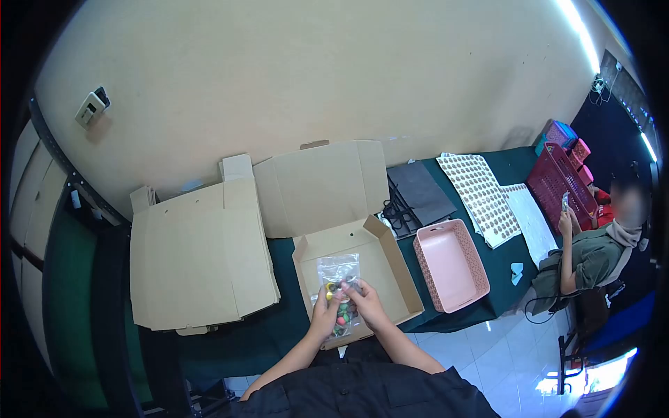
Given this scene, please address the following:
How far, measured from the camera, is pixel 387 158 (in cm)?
82.0

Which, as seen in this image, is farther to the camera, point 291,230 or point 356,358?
point 291,230

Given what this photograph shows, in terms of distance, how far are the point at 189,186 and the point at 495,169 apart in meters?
1.555

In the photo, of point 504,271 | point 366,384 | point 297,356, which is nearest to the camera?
point 366,384

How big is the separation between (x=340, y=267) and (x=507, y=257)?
0.790 meters

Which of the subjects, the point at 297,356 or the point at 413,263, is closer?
the point at 297,356

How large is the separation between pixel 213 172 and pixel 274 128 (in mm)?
263

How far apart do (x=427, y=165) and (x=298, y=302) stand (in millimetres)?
821

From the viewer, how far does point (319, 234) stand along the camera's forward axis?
77.5 cm

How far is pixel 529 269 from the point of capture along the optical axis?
683 mm

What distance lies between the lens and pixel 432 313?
0.646m

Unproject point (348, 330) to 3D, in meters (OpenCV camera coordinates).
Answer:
(0.033, 0.370, 0.592)

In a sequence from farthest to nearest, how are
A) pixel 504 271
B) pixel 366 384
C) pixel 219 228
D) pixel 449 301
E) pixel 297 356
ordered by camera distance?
pixel 504 271 > pixel 449 301 > pixel 219 228 > pixel 297 356 > pixel 366 384

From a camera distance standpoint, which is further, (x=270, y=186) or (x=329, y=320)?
(x=270, y=186)

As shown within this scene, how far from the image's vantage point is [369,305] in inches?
16.60

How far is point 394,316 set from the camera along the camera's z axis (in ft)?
2.041

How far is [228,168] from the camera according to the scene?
0.595m

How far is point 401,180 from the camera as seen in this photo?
859mm

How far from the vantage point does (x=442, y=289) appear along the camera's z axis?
2.077 feet

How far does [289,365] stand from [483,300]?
70.5 centimetres

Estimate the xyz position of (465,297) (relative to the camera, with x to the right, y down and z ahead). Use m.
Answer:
(0.472, 0.316, 0.643)

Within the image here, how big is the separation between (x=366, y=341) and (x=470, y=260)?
52.2cm

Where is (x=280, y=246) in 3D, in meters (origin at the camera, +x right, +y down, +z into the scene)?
(-0.207, 0.121, 0.736)
